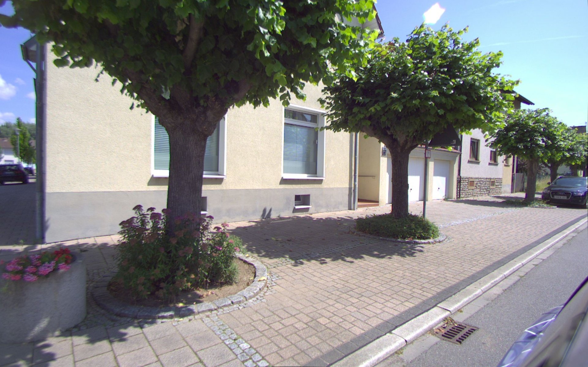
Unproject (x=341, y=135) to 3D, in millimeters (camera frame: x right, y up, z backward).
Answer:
(1818, 1504, -10713)

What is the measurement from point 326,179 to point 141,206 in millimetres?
7278

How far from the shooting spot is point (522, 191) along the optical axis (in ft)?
81.5

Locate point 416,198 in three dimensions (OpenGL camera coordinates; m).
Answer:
(6.26, -0.90, -15.05)

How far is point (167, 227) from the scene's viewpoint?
274 inches

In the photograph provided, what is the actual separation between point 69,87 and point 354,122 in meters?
5.71

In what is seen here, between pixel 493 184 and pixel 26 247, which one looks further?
pixel 493 184

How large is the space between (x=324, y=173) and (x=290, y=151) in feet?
4.66

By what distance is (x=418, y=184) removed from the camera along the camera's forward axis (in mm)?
15180

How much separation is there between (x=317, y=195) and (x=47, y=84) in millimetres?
7313

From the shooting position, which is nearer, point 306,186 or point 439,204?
point 306,186

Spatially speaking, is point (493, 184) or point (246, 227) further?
point (493, 184)

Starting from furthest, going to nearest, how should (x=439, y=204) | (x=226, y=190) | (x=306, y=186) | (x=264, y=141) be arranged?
(x=439, y=204) > (x=306, y=186) > (x=264, y=141) > (x=226, y=190)

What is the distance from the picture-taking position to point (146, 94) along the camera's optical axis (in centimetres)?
350

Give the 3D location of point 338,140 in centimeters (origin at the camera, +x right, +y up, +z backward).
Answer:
(168, 133, -1062)

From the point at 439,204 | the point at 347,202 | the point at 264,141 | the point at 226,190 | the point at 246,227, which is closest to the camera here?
the point at 246,227

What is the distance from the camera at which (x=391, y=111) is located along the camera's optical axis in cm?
622

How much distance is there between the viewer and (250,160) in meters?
8.38

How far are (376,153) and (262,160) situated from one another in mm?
6100

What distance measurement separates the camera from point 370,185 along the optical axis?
1305 cm

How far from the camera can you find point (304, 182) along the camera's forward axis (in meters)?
9.68

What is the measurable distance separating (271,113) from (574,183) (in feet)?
55.9

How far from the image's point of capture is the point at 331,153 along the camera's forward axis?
34.2 ft
